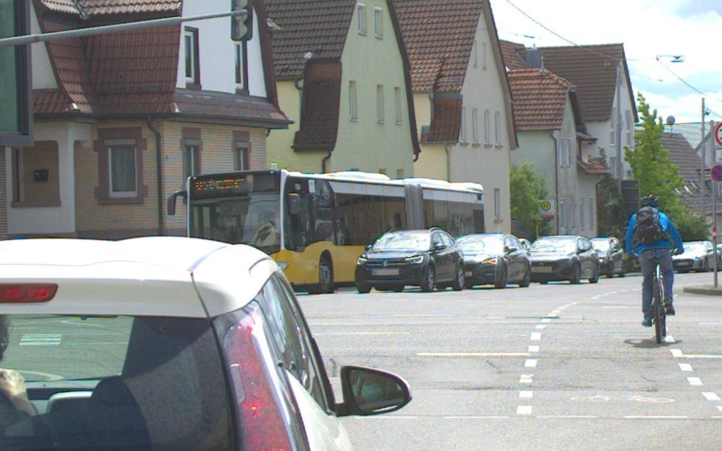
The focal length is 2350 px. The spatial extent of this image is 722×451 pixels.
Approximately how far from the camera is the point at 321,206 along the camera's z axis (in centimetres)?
5407

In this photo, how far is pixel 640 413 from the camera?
18.8m

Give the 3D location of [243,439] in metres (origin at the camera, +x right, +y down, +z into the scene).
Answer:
(-0.25, 0.45, 5.01)

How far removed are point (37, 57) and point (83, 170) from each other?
725 centimetres

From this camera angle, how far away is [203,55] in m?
63.3

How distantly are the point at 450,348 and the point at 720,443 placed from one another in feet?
34.1

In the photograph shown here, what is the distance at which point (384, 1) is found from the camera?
78.6 metres

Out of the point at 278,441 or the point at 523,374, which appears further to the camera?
the point at 523,374

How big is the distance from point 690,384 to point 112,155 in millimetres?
41663

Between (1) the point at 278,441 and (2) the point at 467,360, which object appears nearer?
(1) the point at 278,441

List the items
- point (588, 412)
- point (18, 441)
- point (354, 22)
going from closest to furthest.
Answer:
point (18, 441) → point (588, 412) → point (354, 22)

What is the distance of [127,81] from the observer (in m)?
62.7

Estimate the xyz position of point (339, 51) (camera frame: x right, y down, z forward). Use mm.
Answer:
(-712, -5569, 75795)

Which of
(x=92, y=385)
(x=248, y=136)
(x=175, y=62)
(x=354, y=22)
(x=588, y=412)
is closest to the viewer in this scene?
(x=92, y=385)

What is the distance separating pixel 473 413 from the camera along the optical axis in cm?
1870

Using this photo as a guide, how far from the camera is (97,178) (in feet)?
206

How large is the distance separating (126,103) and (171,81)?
1.34 m

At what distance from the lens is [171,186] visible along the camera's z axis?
205 ft

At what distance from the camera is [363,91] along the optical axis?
7606 centimetres

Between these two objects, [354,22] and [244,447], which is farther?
[354,22]

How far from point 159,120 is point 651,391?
41923 mm

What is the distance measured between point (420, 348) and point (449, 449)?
10.8 m

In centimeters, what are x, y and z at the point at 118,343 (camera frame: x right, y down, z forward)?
(-52, 25, 508)
